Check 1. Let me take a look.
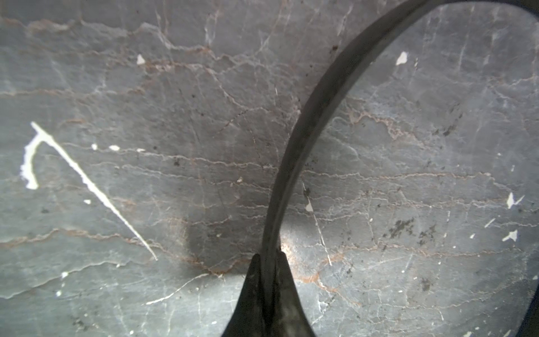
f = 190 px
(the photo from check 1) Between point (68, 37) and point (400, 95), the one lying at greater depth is point (400, 95).
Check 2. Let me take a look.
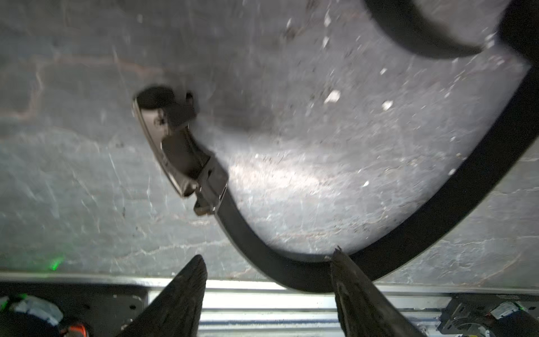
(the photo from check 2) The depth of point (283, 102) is 0.154 m.
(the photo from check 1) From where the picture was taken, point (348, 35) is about 0.081 m away.
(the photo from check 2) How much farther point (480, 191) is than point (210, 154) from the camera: 0.027 m.
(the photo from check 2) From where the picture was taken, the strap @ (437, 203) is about 0.202 m away.
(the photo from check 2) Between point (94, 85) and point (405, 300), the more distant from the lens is point (405, 300).
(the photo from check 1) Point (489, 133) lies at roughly 0.102 m from the camera.
